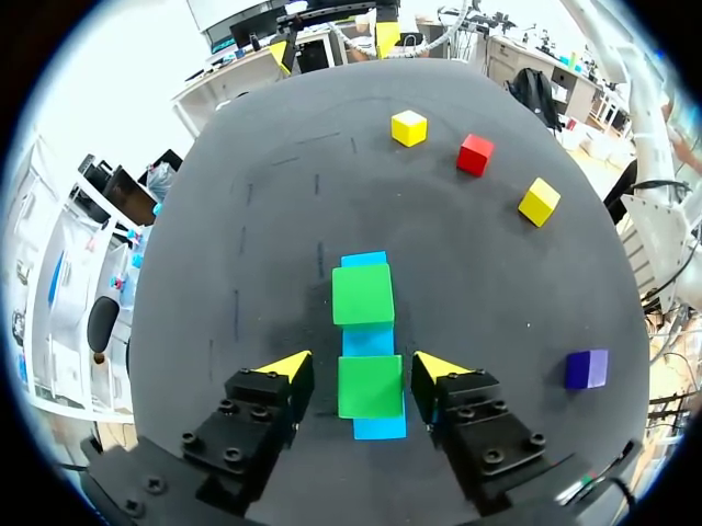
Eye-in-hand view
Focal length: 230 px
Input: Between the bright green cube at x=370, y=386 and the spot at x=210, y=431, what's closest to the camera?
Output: spot at x=210, y=431
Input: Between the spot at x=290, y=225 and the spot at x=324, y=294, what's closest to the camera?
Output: spot at x=324, y=294
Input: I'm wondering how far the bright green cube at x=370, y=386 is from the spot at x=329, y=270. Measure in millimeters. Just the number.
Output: 110
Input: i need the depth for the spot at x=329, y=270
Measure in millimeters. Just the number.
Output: 187
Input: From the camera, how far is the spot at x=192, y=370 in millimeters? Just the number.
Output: 162
